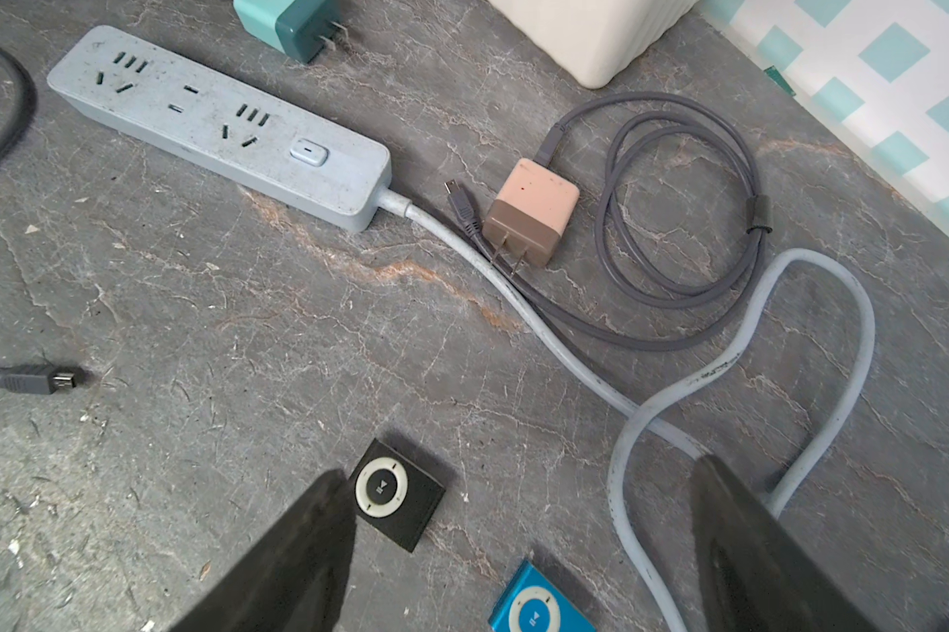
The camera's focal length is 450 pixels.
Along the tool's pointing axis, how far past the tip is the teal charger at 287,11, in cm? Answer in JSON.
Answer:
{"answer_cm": 23.2}
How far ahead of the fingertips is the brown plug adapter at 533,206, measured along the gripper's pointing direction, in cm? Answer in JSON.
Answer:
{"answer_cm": 16.9}
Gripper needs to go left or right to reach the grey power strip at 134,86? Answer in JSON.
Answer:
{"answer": "left"}
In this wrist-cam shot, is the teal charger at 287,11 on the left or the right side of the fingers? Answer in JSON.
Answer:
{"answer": "left"}
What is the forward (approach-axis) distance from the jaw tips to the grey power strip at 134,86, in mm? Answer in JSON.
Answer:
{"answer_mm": 182}
